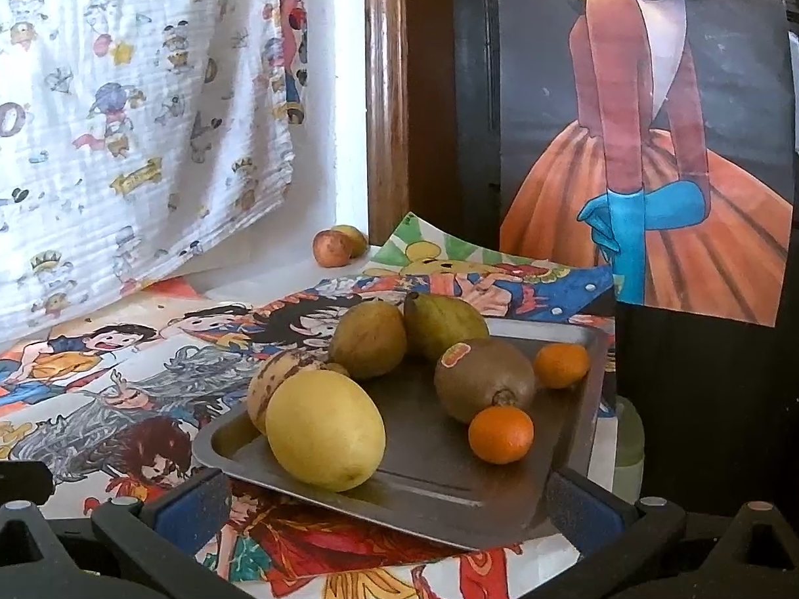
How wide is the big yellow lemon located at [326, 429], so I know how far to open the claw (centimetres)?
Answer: 6.0 centimetres
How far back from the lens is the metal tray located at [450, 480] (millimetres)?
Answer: 238 millimetres
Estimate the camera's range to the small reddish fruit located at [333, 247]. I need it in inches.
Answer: 29.2 inches
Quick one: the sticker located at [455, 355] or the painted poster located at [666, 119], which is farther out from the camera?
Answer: the painted poster
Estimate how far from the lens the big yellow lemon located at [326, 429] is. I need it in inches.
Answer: 8.4 inches
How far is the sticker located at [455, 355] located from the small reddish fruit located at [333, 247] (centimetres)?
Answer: 50.4 centimetres
